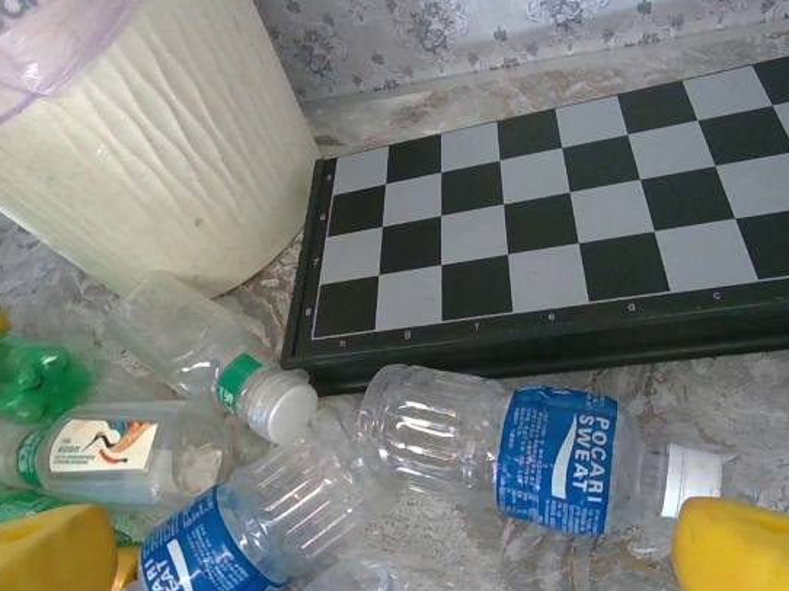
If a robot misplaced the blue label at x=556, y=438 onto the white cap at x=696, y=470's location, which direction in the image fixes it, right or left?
Left

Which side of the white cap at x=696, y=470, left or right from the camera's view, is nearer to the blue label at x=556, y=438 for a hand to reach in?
Left

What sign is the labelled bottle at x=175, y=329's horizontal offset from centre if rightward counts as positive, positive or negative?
Negative

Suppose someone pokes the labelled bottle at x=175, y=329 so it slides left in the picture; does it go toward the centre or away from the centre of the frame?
Away from the centre

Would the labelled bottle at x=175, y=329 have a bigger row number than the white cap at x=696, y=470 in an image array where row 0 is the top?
No

